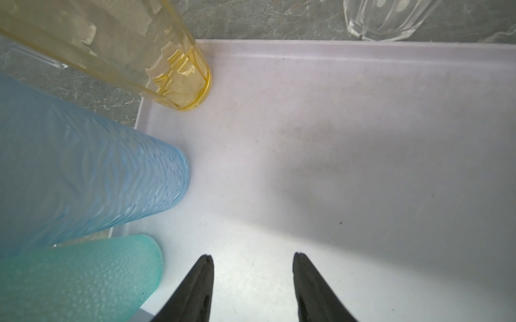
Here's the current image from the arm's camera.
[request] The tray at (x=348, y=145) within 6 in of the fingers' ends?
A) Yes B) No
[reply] A) Yes
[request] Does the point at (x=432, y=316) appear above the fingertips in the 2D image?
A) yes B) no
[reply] B) no
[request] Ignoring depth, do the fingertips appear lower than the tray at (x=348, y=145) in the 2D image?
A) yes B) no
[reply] A) yes
